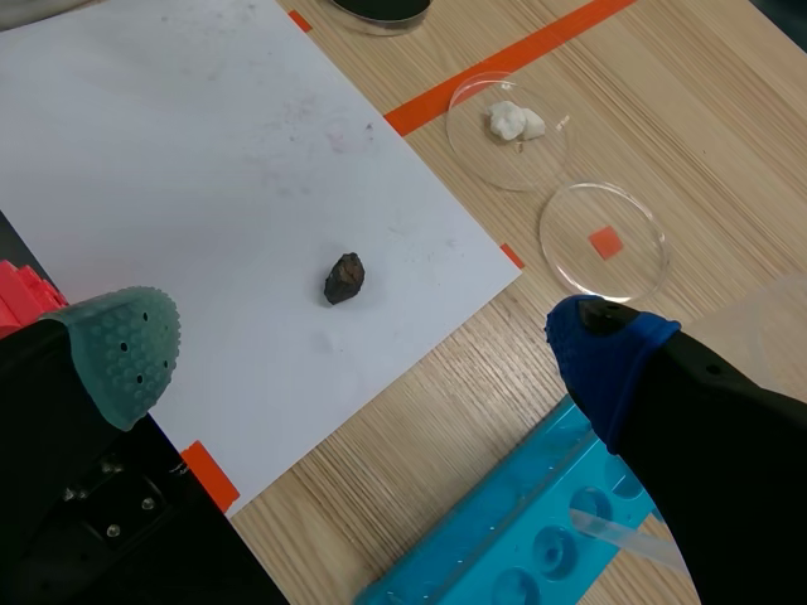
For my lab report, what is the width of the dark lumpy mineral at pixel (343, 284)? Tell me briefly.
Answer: Maybe 1.7 centimeters.
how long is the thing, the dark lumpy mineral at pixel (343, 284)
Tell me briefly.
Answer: around 2.8 centimeters
